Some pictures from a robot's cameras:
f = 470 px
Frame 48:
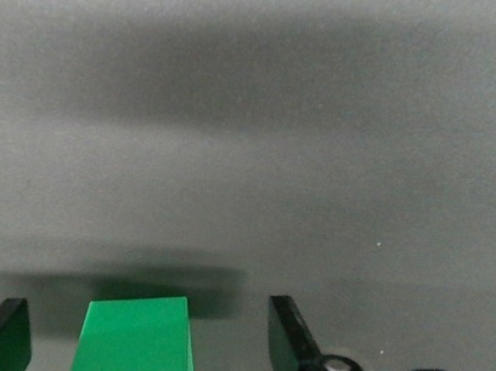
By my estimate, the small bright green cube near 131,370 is 13.2 cm from the camera.
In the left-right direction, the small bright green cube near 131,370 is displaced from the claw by 0.3 cm to the left.
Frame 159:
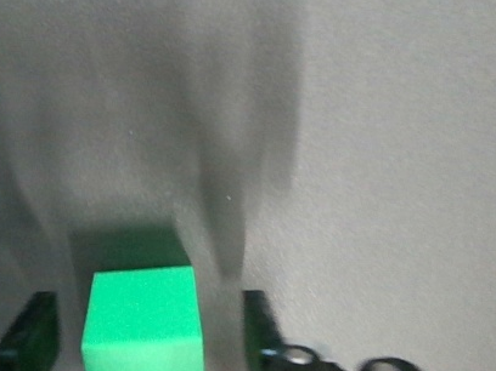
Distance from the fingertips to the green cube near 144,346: 4.0 cm.
